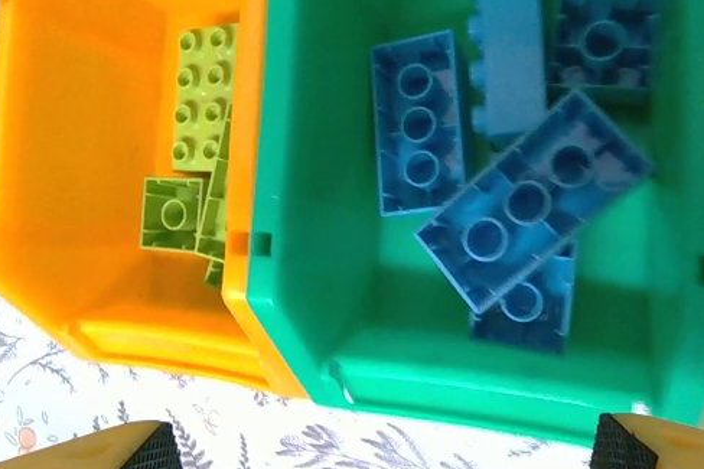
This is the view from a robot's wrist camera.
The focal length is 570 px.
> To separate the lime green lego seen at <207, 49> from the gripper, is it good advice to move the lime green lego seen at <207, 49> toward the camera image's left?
yes
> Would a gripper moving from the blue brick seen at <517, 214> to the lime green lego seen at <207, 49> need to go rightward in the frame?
no
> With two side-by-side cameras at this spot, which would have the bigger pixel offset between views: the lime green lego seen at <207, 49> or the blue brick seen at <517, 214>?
the blue brick
